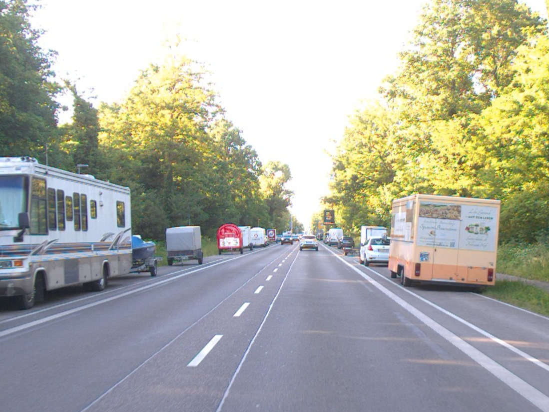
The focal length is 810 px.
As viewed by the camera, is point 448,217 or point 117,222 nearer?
point 448,217

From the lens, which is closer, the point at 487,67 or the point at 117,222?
the point at 117,222

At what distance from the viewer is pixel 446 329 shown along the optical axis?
1323cm

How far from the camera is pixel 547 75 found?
108ft

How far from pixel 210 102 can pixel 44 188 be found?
5366 cm

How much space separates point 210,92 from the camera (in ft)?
247

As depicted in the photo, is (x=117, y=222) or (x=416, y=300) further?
(x=117, y=222)

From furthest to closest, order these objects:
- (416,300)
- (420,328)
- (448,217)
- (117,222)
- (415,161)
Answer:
(415,161), (117,222), (448,217), (416,300), (420,328)

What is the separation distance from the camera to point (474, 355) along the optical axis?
33.7 ft

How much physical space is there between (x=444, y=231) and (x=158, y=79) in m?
52.6

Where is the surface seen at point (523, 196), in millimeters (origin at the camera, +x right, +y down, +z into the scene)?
(11878, -434, 37840)

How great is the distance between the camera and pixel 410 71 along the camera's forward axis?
213 ft

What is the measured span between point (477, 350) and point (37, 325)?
311 inches

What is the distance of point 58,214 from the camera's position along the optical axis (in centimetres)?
1964

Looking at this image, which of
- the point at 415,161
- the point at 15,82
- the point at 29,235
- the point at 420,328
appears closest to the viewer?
the point at 420,328

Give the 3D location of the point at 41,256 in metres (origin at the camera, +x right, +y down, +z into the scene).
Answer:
(-5.16, 1.08, 18.27)

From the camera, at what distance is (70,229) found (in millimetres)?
20529

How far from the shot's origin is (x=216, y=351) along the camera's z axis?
10561 mm

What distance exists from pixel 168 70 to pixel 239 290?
5314cm

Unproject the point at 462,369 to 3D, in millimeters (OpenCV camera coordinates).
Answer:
(2164, 1793, 9129)

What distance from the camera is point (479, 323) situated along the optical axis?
14.1 meters

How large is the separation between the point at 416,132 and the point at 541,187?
27.9 meters

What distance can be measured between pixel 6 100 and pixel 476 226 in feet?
84.5
